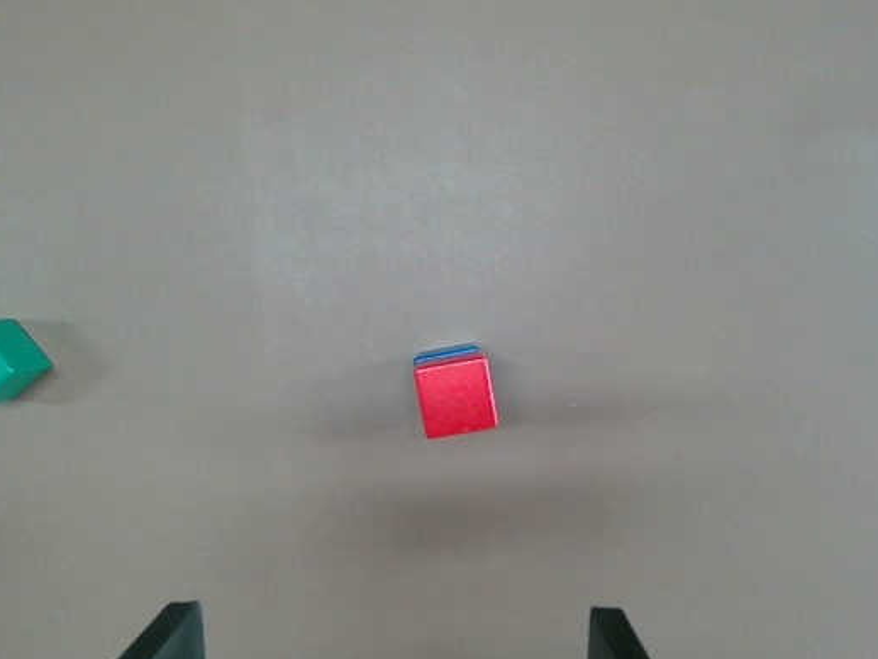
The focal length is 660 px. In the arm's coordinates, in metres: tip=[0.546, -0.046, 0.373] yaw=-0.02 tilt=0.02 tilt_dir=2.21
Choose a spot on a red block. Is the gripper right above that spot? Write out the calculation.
Red block: at (458, 404)
Spot straight below the gripper: (429, 427)
Error right in the picture ≈ 0.020 m
Error up in the picture ≈ 0.016 m
Picture right, in the arm's axes = (cos(yaw), sin(yaw)) = (cos(-0.02), sin(-0.02)) = (1.000, -0.020)
Picture up, in the arm's axes = (-sin(yaw), cos(yaw)) = (0.020, 1.000)
Move = error right * picture right + error up * picture up = 0.020 * (1.000, -0.020) + 0.016 * (0.020, 1.000) = (0.020, 0.016) m
Target = tip + move = (0.546, -0.046) + (0.020, 0.016) = (0.566, -0.030) m
Distance to move = sqrt(0.020^2 + 0.016^2) = 0.026 m
Lined up (within 0.02 m)? 0.026 >= 0.02, so no
